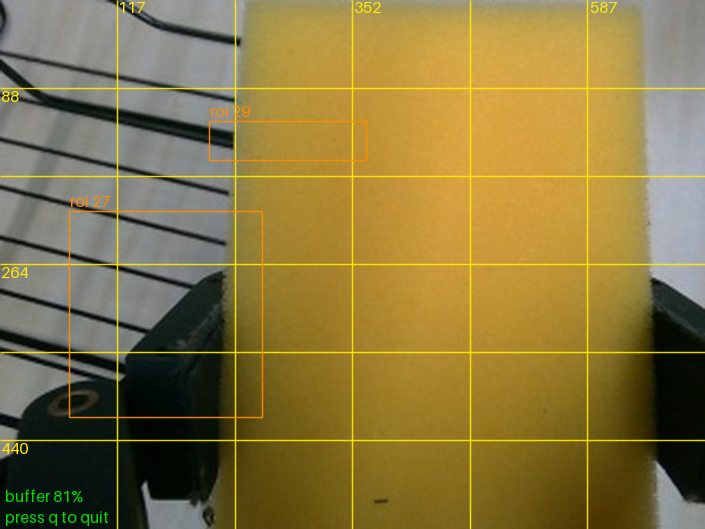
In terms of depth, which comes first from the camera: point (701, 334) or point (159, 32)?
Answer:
point (701, 334)
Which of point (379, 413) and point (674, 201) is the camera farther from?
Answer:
point (674, 201)
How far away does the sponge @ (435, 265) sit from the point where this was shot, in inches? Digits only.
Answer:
2.7
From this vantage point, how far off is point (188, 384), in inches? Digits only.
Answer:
2.7
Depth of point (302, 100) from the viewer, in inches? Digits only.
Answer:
2.8
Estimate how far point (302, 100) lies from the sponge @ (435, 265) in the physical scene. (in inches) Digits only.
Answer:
1.2
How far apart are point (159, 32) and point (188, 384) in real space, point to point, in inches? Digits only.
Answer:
8.6
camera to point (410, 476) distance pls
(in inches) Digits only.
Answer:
2.7
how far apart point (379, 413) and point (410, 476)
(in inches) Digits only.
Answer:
0.4
